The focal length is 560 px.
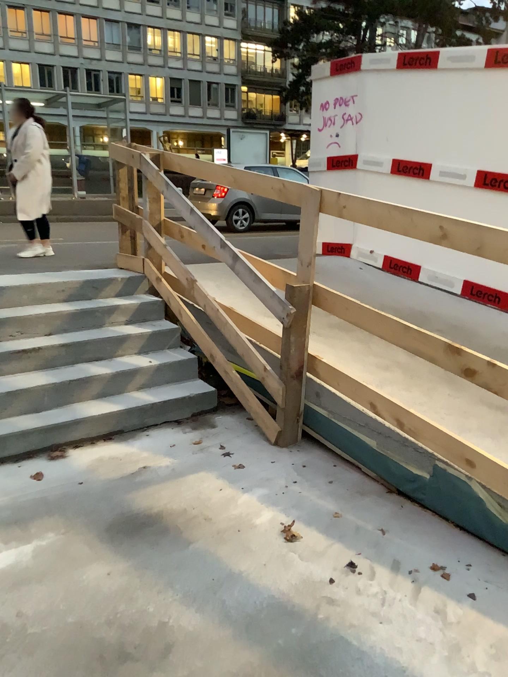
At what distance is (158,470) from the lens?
3.12 m

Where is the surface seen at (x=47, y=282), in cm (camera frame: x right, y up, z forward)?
(-160, 38, 439)

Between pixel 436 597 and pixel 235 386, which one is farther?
pixel 235 386

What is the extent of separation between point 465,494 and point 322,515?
25.7 inches

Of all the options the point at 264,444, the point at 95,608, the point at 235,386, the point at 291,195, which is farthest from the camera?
the point at 235,386

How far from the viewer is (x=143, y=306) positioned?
14.6 ft

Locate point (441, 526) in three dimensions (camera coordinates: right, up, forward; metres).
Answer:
(0.86, -0.89, 2.56)

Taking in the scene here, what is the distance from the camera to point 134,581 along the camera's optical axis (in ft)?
7.31

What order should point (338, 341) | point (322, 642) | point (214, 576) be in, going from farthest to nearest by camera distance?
1. point (338, 341)
2. point (214, 576)
3. point (322, 642)

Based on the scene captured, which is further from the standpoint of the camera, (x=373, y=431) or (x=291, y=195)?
(x=291, y=195)

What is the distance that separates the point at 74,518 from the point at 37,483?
16.9 inches

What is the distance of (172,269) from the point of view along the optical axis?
14.0ft

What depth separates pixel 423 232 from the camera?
8.17 ft

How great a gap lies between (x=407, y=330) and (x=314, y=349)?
4.17ft

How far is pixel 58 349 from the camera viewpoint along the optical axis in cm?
386

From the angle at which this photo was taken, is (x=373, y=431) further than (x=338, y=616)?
Yes

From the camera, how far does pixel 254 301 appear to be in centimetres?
447

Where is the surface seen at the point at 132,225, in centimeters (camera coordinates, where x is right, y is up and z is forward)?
(-99, 88, 463)

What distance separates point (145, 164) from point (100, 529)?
2.76 meters

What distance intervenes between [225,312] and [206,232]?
55 cm

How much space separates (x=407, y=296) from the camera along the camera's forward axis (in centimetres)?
499

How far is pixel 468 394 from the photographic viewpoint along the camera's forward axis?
3.16 m

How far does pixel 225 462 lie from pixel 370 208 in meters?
1.60
